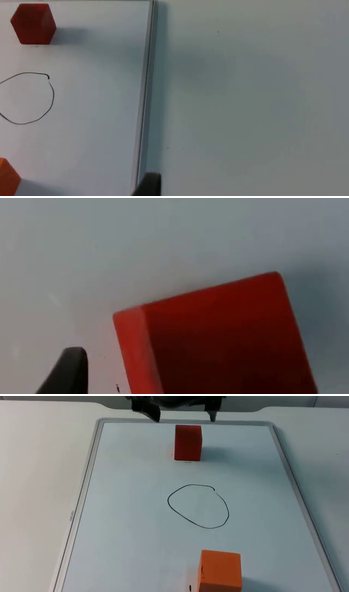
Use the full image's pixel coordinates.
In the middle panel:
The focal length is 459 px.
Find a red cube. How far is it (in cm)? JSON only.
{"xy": [221, 353], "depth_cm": 15.5}
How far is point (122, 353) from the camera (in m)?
0.200
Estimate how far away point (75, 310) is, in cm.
20.2
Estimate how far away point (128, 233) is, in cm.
21.5
